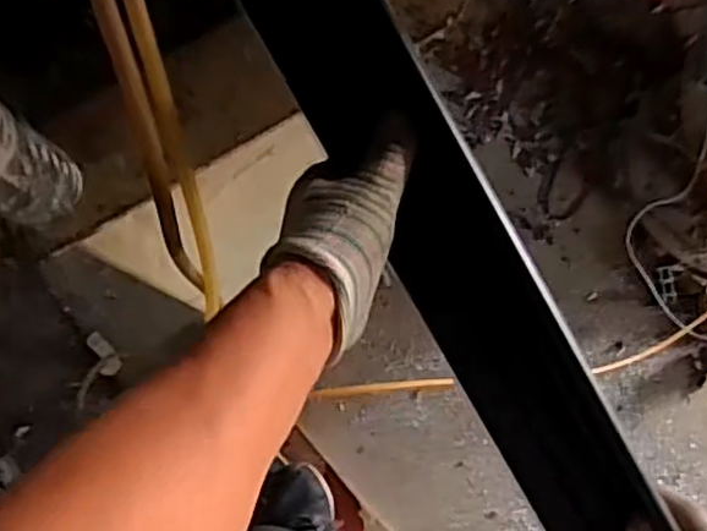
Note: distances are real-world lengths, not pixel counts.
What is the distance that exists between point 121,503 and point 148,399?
54 mm

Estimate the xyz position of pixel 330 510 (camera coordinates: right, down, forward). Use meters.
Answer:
(-0.036, 0.407, 1.294)

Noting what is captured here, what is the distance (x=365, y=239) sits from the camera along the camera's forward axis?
0.43 meters

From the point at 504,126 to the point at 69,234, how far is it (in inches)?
40.27

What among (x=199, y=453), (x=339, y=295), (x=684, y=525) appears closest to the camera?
(x=199, y=453)

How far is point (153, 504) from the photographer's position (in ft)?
0.98

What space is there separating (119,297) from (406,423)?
57.8 centimetres

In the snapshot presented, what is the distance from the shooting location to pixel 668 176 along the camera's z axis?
1361 millimetres

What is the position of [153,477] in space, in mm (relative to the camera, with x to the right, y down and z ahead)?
(-76, 82, 305)

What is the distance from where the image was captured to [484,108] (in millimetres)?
1490

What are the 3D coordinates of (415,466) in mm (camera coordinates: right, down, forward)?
(106, 343, 1323)

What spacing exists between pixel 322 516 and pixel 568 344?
35.58 inches

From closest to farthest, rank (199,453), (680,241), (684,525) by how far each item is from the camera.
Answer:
1. (199,453)
2. (684,525)
3. (680,241)

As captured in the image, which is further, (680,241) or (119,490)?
(680,241)

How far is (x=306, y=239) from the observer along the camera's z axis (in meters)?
0.42

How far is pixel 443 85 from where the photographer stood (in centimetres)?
151.1

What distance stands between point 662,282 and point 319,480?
0.67 metres

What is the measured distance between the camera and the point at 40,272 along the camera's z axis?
56.18 inches

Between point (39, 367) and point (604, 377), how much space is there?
100.8 centimetres

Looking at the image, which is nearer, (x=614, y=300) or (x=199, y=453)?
(x=199, y=453)

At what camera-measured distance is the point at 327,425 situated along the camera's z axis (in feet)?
4.53

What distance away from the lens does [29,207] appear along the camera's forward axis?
57.1 centimetres

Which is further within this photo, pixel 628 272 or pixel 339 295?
pixel 628 272
